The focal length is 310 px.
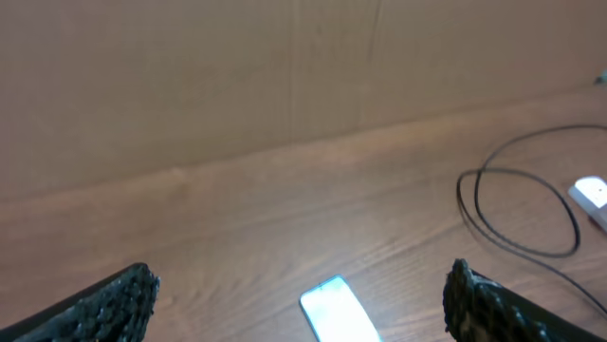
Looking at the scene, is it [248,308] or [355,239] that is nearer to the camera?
[248,308]

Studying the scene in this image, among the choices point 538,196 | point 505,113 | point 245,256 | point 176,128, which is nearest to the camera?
point 245,256

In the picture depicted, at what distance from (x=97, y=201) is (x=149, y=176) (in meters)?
0.099

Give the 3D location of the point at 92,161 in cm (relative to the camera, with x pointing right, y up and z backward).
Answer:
(-37.4, 1.9, -54.1)

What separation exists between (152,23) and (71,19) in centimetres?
9.0

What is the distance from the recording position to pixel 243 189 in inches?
22.94

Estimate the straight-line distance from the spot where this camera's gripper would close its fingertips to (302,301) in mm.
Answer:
393

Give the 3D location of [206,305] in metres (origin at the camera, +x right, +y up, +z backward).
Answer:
(-0.145, -0.199, -0.458)

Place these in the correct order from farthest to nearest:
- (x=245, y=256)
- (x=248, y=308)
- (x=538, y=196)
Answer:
(x=538, y=196) > (x=245, y=256) > (x=248, y=308)

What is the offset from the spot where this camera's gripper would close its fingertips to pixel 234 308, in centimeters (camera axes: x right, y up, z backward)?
(-10.1, -16.8, -36.0)

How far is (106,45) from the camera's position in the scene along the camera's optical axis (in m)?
0.406

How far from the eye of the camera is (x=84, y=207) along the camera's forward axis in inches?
21.92

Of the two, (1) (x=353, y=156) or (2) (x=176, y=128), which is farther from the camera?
(1) (x=353, y=156)

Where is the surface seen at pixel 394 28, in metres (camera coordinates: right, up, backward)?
(0.152, 0.241, -0.513)

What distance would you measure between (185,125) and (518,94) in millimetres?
767

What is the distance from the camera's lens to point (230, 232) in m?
0.530

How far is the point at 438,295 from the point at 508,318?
456 millimetres

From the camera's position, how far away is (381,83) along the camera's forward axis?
23.60 inches

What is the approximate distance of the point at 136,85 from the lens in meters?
0.461

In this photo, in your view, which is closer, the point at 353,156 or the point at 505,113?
the point at 353,156

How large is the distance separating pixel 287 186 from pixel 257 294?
203mm

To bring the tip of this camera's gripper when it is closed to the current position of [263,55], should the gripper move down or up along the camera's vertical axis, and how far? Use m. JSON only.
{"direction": "up", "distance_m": 0.217}

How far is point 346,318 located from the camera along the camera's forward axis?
44.0 cm

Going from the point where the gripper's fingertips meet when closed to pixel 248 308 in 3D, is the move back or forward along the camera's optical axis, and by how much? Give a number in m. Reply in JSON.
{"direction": "forward", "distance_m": 0.360}

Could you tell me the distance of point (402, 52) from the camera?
0.558m

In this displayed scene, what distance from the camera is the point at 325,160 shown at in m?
0.631

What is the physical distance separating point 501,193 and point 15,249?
0.865 meters
